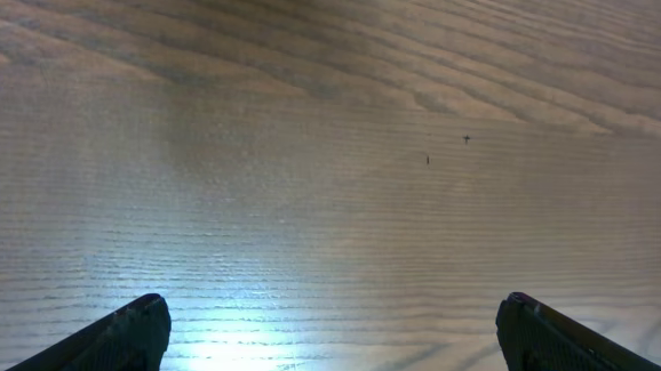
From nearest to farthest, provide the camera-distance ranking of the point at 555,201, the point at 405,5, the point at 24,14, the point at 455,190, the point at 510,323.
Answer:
the point at 510,323, the point at 24,14, the point at 405,5, the point at 455,190, the point at 555,201

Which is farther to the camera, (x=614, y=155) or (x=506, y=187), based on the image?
(x=614, y=155)

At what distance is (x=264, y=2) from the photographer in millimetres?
234

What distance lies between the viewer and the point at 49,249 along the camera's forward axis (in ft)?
0.674

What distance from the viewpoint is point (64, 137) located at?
204 mm

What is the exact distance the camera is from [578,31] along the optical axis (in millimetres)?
319

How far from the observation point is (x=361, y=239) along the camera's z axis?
26.4 cm

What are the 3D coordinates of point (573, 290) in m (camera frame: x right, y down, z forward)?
(0.223, 0.097, 0.335)

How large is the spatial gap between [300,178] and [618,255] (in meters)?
0.324

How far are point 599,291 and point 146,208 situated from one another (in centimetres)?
39.5

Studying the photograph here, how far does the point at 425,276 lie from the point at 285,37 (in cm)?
20.0

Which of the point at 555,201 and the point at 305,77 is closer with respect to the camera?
the point at 305,77

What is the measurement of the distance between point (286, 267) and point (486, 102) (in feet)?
0.657

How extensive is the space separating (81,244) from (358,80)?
19.8 cm

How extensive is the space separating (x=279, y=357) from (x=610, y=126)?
1.155 ft

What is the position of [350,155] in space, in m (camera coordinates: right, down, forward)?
(0.014, -0.021, 0.258)

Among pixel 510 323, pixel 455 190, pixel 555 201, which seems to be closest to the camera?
pixel 510 323

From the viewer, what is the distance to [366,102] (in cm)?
26.0

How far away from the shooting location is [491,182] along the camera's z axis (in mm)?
298

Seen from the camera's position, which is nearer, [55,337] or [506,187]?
[55,337]

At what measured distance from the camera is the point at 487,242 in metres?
0.300

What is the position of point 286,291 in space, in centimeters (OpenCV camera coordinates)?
(-2.9, 7.1, 24.9)

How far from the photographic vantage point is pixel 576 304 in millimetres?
337
